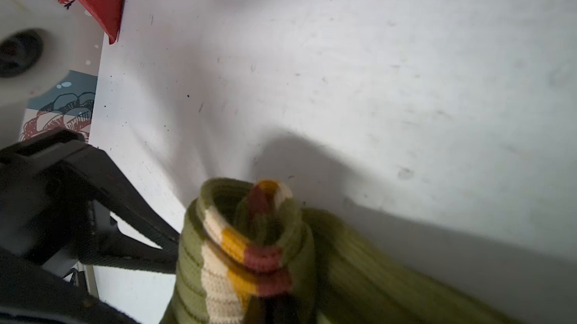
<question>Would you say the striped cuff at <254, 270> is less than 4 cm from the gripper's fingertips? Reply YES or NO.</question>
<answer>YES</answer>
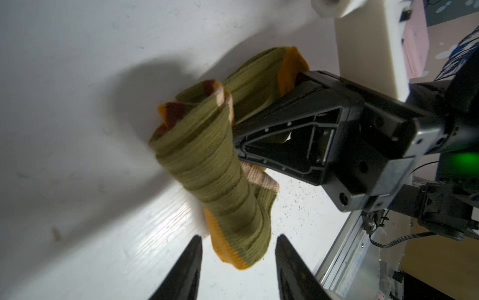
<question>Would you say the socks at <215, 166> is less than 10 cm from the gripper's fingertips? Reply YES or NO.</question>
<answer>YES</answer>
